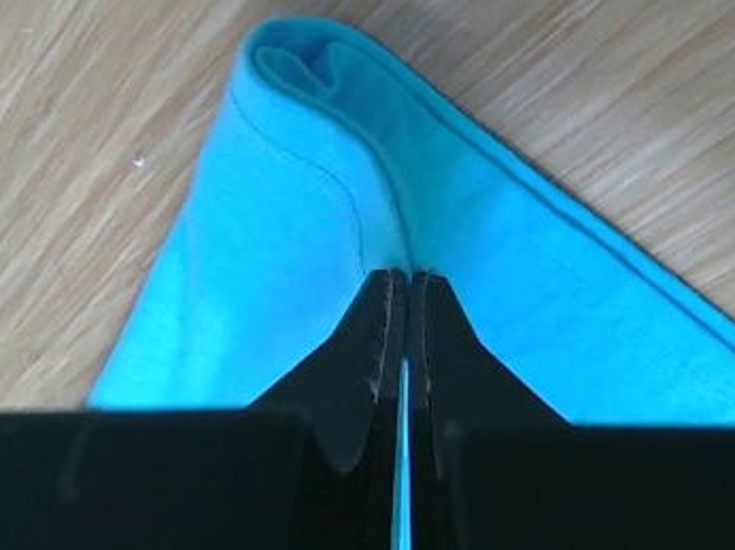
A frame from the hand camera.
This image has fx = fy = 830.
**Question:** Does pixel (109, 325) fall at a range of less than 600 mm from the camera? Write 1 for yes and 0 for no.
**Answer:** 1

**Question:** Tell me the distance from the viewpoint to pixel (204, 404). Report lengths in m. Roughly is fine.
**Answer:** 0.28 m.

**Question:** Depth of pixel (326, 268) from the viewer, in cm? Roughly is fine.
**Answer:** 23 cm.

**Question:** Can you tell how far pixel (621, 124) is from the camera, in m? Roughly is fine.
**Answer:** 0.18 m.

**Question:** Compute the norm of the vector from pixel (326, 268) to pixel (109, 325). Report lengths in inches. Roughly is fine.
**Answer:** 4 in.

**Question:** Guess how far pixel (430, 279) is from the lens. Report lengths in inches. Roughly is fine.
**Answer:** 5 in.

